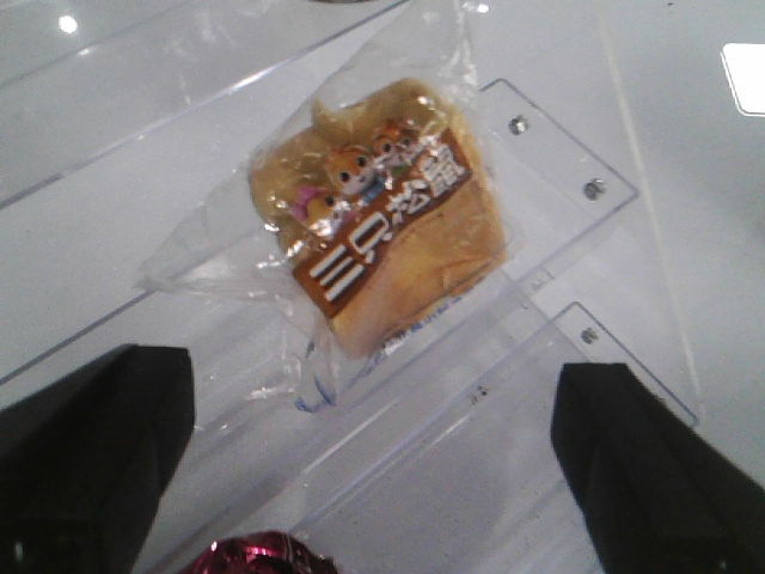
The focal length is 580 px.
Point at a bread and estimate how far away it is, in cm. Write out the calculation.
Position in the image: (375, 200)
Opposite edges: (289, 261), (474, 143)
Span in the image = √((474 − 289)² + (261 − 143)²) = 219 px
True span ≈ 6.8 cm
Distance = focal length × true span / span in the image = 580 × 6.8 / 219 = 18.0 cm
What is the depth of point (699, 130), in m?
0.411
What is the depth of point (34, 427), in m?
0.076
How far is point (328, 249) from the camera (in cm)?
18.0
